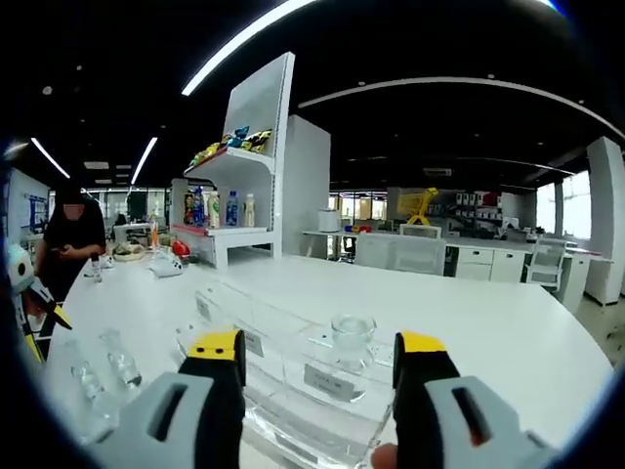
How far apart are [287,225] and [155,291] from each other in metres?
2.318

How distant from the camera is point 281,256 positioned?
1127mm

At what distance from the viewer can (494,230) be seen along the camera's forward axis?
3866 mm

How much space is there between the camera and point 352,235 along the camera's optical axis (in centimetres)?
245.7

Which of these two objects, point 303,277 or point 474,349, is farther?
point 303,277

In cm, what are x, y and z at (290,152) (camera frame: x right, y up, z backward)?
(-42.3, 119.2, -277.6)

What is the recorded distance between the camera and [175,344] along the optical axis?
0.926 feet

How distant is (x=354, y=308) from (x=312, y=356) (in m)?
0.364

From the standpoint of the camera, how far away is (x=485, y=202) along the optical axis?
398.1 centimetres

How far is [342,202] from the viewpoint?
5.612 m

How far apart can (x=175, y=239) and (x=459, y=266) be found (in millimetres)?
2561

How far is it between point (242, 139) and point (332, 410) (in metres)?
1.090

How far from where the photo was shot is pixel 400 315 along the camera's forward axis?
1.510 feet

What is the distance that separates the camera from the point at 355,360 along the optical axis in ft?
0.496

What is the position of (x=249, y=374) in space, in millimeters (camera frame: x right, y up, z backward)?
(-81, -161, -188)

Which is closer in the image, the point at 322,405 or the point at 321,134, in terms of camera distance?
the point at 322,405

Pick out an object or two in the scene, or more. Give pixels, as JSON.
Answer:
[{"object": "clear reagent rack", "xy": [293, 366]}]

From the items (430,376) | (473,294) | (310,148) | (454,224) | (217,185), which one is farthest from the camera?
(454,224)
